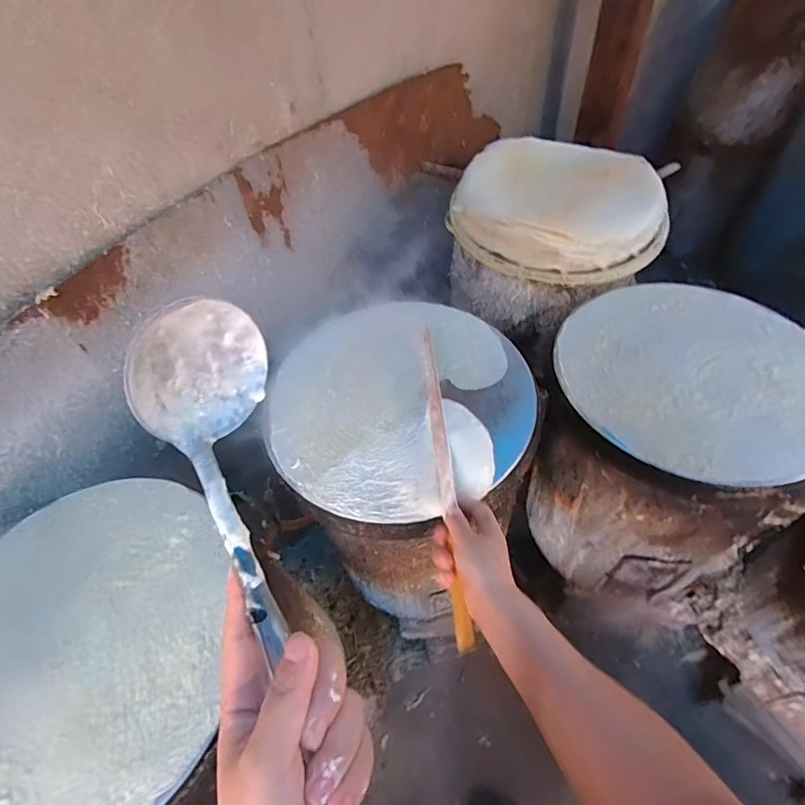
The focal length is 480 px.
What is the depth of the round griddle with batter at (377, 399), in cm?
65.2
